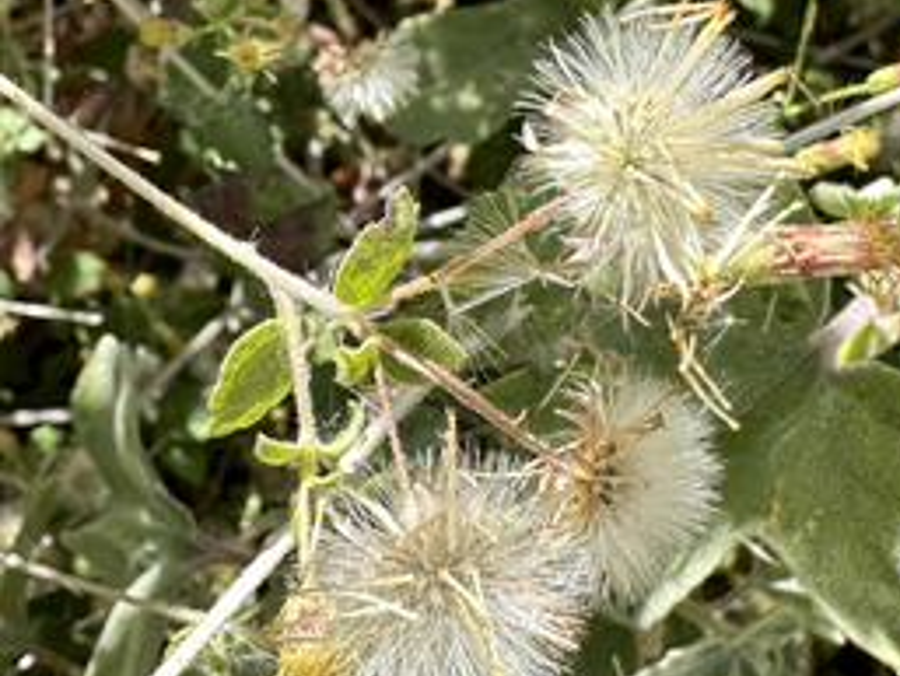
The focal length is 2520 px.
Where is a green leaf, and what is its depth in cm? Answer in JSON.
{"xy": [898, 516], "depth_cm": 19.1}
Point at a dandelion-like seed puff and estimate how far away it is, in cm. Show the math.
Pixel: (653, 141)
Endpoints: (646, 299), (656, 15)
Apparent size = sqrt((656 - 646)^2 + (299 - 15)^2) = 284 px
Real size: about 1.9 cm
Depth = focal length * real size / apparent size = 2520 * 1.9 / 284 = 16.9 cm
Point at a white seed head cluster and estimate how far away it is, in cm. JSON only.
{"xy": [446, 621], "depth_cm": 17.0}
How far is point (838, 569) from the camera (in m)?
0.192
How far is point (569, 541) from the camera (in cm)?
17.4
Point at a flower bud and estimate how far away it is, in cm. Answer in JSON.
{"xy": [838, 250], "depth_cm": 16.4}
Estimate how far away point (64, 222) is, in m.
0.253
